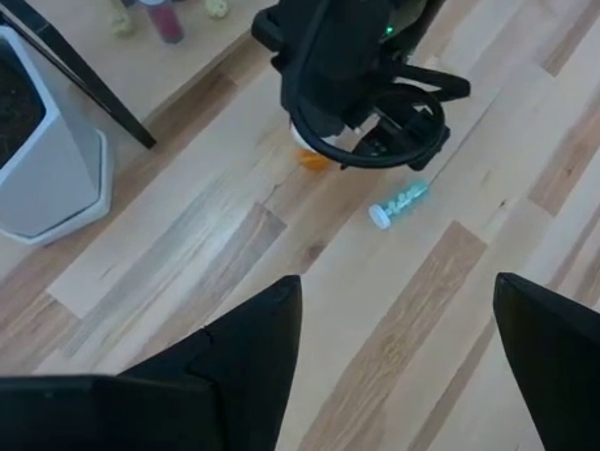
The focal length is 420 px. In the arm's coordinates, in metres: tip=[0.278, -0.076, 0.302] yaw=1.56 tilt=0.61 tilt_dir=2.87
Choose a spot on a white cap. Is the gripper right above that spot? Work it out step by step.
White cap: at (379, 217)
Going straight down, the gripper lands at: (315, 317)
Error right in the picture ~ 0.059 m
Error up in the picture ~ 0.096 m
Picture right, in the arm's axes = (cos(yaw), sin(yaw)) = (cos(1.56), sin(1.56)) = (0.011, 1.000)
Picture up, in the arm's axes = (-sin(yaw), cos(yaw)) = (-1.000, 0.011)
Move = error right * picture right + error up * picture up = 0.059 * (0.011, 1.000) + 0.096 * (-1.000, 0.011) = (-0.095, 0.060) m
New position = tip + move = (0.278, -0.076) + (-0.095, 0.060) = (0.183, -0.016) m
Length of the move = sqrt((-0.095)**2 + 0.060**2) = 0.112 m
Lined up (within 0.02 m)? 0.112 >= 0.02, so no
